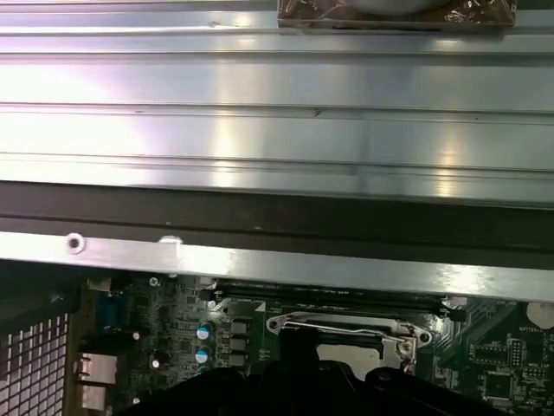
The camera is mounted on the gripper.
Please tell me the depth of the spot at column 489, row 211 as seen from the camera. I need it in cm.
approx. 6.9 centimeters
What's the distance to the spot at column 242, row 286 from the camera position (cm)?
approx. 22.5 centimeters
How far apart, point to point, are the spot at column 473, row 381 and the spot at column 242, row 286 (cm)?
approx. 15.6 centimeters
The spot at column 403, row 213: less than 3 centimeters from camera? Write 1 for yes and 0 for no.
0
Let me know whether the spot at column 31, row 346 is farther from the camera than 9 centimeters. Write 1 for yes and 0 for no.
1
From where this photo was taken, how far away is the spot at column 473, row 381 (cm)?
approx. 21.1 centimeters
